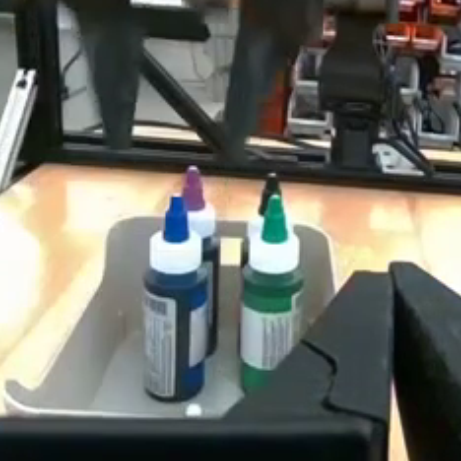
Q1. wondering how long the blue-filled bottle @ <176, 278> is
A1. about 11.6 cm

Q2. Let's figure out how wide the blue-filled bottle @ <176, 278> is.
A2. about 3.3 cm

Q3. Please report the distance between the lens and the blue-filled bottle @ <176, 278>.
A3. about 33.8 cm

